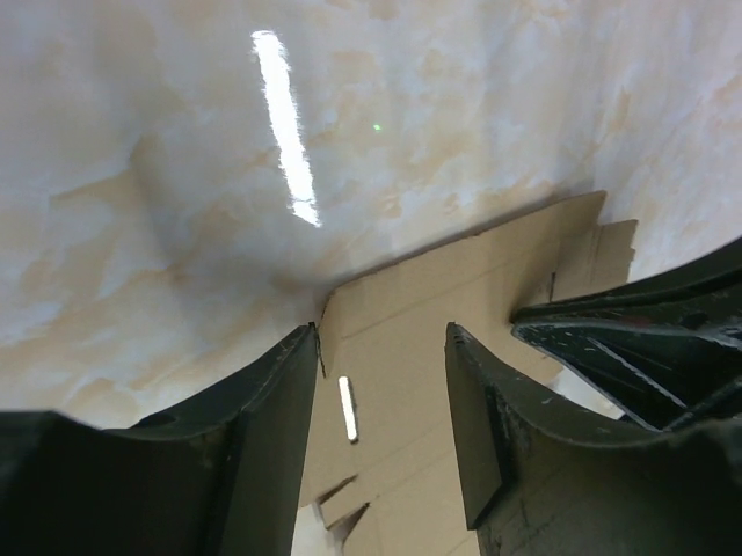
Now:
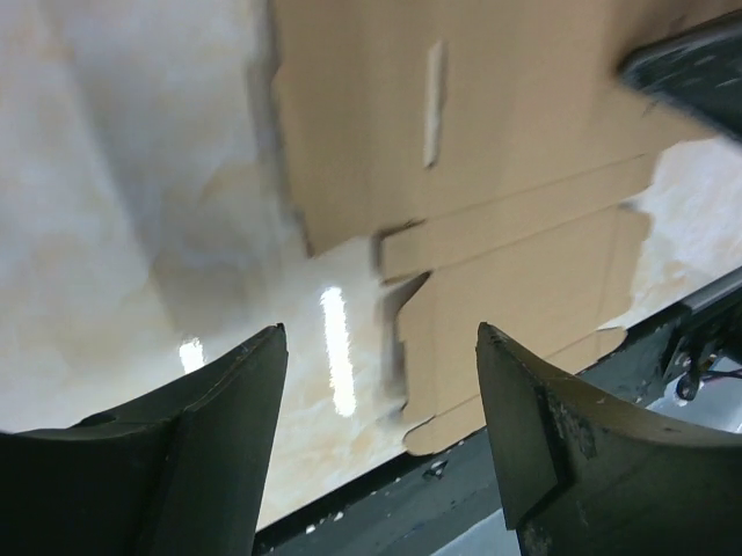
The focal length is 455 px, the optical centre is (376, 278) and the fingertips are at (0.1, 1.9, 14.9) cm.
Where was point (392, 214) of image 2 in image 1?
[328, 483]
